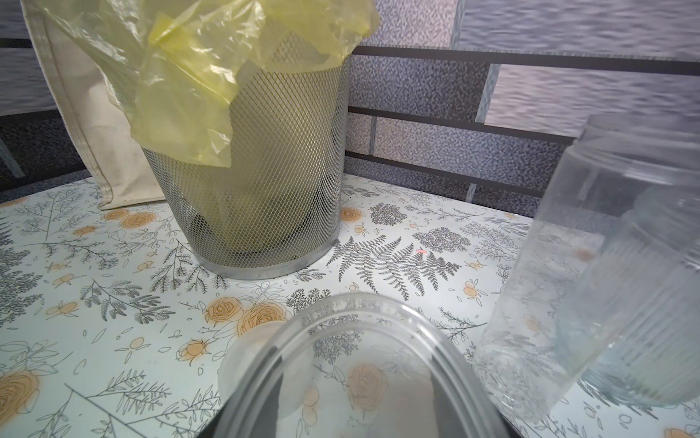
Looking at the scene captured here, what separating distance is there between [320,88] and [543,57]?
14.07 inches

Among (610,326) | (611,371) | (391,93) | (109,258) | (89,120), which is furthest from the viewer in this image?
(391,93)

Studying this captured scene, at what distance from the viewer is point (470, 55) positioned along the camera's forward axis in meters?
0.378

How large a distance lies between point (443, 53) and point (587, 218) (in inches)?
14.71

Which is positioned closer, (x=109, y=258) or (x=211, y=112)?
(x=211, y=112)

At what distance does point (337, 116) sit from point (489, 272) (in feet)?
0.777

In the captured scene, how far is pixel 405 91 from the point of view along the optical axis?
0.436 m

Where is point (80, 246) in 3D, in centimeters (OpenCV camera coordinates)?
(-33.1, 2.8, 29.5)

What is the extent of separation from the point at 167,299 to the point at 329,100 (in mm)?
235

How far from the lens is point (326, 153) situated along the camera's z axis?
235mm

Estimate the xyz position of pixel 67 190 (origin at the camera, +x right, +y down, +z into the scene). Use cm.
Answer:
(-46.7, -4.7, 39.9)

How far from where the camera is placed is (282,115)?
17.6cm

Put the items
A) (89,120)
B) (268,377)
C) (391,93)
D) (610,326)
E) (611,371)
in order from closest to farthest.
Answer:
(268,377), (610,326), (611,371), (89,120), (391,93)

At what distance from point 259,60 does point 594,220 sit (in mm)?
181

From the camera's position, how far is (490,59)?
0.370 metres

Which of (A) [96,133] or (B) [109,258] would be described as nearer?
(B) [109,258]

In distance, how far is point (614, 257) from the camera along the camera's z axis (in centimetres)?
11.2

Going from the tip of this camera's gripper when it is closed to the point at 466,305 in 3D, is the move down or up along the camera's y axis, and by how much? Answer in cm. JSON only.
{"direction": "down", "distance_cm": 3.0}

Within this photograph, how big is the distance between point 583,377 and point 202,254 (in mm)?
359

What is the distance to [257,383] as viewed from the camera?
0.082 metres

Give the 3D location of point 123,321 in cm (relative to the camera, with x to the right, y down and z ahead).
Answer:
(-20.7, 8.4, 21.9)

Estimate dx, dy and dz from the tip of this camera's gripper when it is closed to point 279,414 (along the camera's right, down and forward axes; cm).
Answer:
(-2.3, 0.4, -2.1)

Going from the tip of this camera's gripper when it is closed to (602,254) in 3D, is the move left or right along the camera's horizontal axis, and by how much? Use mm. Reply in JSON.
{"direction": "right", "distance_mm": 116}

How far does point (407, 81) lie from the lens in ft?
1.407

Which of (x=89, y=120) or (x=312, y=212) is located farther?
(x=89, y=120)

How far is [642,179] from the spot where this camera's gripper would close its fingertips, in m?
0.133

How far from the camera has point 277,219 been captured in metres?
0.243
